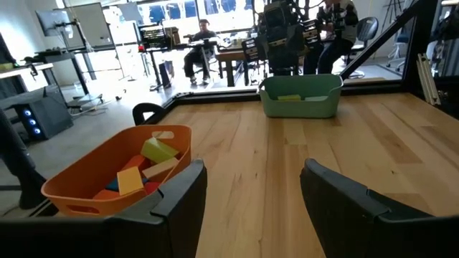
Which is farther out, the green tray at (318,88) or the green block at (156,151)?
Options: the green block | the green tray
=> the green tray
is the green block at (156,151) thinner than 9cm across
Options: No | Yes
=> Yes
How far does the orange block at (130,183) sit from the green block at (156,151)?
Options: 18.2cm | 10.1cm
=> 10.1cm
Give an estimate of the overall length of the green block at (156,151).
Options: 5.1cm | 2.9cm
=> 5.1cm
